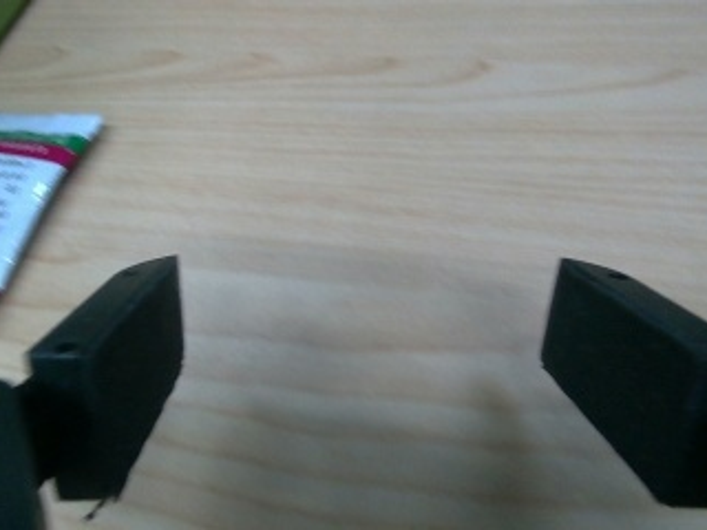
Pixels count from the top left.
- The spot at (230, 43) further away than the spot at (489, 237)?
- Yep.
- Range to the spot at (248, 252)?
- About 0.137 meters.
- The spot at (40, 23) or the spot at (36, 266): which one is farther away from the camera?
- The spot at (40, 23).
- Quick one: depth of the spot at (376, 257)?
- About 0.136 meters.
